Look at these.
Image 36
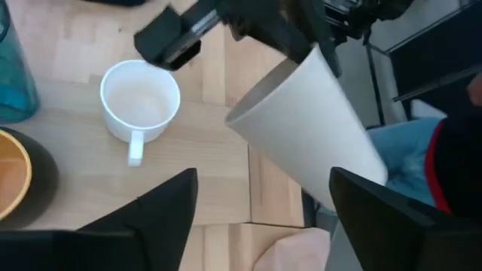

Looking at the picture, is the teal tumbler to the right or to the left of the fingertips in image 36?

left

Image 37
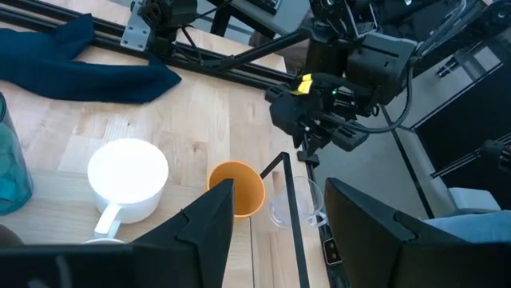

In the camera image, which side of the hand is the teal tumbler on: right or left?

left

